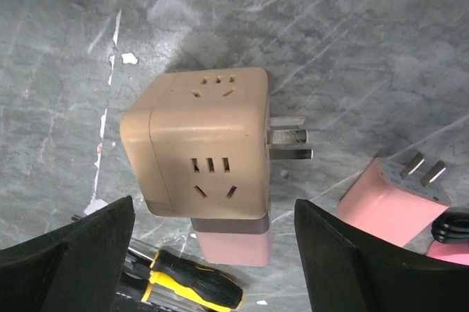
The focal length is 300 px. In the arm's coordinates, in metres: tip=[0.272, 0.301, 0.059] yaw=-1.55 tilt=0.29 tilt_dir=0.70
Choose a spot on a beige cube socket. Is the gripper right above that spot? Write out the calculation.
Beige cube socket: pixel (204, 139)
Where the gripper would land: (214, 204)
Offset right in the image ≈ 0.000 m
Offset up in the image ≈ 0.044 m
Image right, in the arm's axes = (cos(yaw), sin(yaw)) = (cos(-1.55), sin(-1.55)) = (0.021, -1.000)
Image up, in the arm's axes = (-sin(yaw), cos(yaw)) = (1.000, 0.021)
Move = offset right · image right + offset up · image up = 0.000 · (0.021, -1.000) + 0.044 · (1.000, 0.021) = (0.044, 0.001) m
Target = tip + move = (0.272, 0.301) + (0.044, 0.001) = (0.316, 0.302) m
Length of the move = √(0.044² + 0.001²) = 0.044 m
Lined up (within 0.02 m)? 0.044 ≥ 0.02, so no
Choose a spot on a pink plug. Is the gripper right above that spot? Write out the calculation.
Pink plug: pixel (232, 241)
Where the gripper would land: (214, 204)
Offset right in the image ≈ 0.009 m
Offset up in the image ≈ -0.025 m
Image right, in the arm's axes = (cos(yaw), sin(yaw)) = (cos(-1.55), sin(-1.55)) = (0.021, -1.000)
Image up, in the arm's axes = (-sin(yaw), cos(yaw)) = (1.000, 0.021)
Move = offset right · image right + offset up · image up = 0.009 · (0.021, -1.000) + (-0.025) · (1.000, 0.021) = (-0.025, -0.010) m
Target = tip + move = (0.272, 0.301) + (-0.025, -0.010) = (0.247, 0.291) m
Length of the move = √((-0.025)² + (-0.010)²) = 0.027 m
Lined up (within 0.02 m)? 0.027 ≥ 0.02, so no
